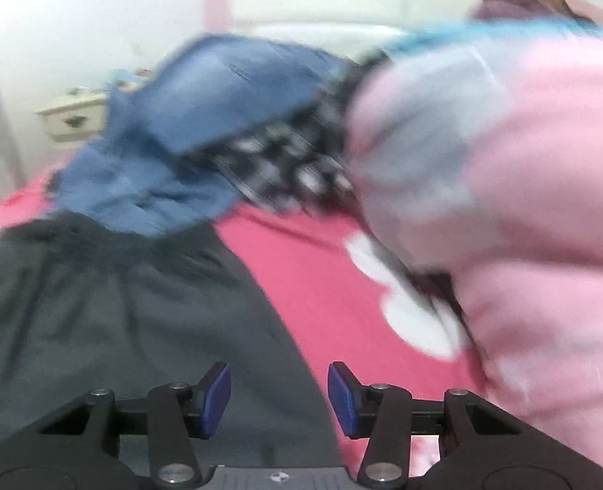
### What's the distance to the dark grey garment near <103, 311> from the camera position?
I'd estimate 31.1cm.

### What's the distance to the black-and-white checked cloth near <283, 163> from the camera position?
I'd estimate 46.5cm.

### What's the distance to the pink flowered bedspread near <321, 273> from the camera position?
I'd estimate 37.9cm.

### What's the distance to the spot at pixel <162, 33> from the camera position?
I'd estimate 125.1cm.

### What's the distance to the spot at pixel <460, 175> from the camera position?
I'd estimate 22.2cm.

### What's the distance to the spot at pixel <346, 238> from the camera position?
I'd estimate 42.3cm.

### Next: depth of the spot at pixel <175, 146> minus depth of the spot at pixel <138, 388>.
Roughly 19.9cm farther from the camera.

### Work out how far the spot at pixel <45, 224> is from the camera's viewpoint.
About 41.3cm from the camera.

